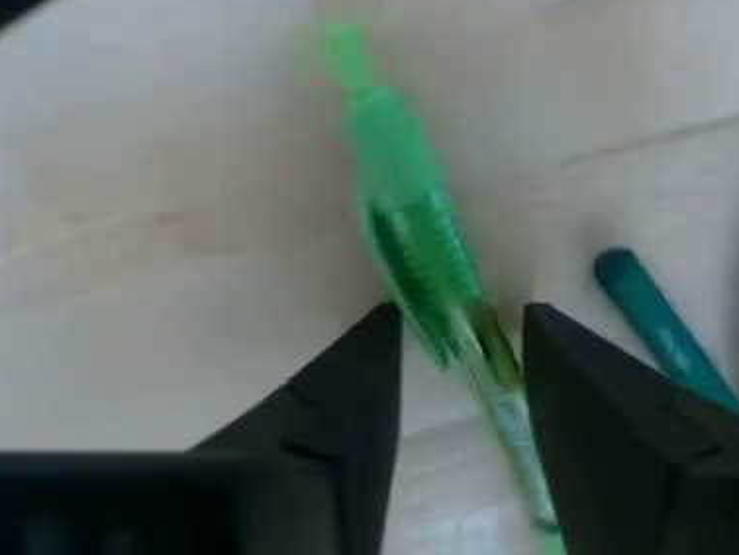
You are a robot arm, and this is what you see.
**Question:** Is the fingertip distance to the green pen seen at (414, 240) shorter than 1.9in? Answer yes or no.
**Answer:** Yes.

